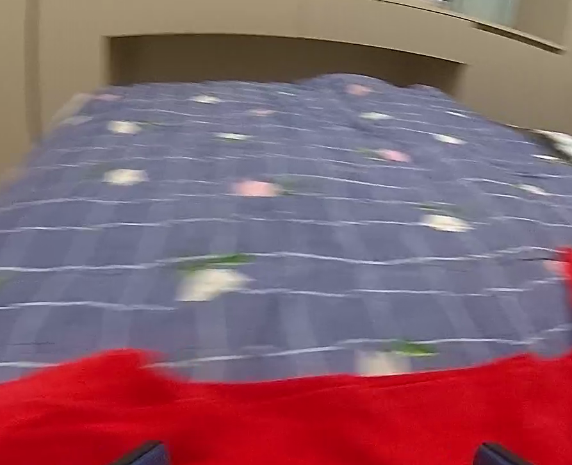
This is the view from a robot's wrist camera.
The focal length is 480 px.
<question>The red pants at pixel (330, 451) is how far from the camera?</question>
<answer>Around 21.3cm.</answer>
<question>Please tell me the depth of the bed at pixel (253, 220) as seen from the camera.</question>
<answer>Roughly 46.8cm from the viewpoint.</answer>
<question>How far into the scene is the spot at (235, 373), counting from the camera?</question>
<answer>Around 27.8cm.</answer>
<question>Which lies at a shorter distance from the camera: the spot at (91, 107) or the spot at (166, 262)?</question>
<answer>Going with the spot at (166, 262).</answer>
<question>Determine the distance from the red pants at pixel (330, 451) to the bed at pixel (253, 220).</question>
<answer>They're about 28.6cm apart.</answer>
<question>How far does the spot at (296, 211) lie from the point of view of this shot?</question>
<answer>50.1cm or so.</answer>
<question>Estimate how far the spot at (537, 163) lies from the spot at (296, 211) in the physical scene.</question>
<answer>I get 56.1cm.</answer>
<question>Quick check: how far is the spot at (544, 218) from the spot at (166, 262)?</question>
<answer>Around 47.4cm, point to point.</answer>
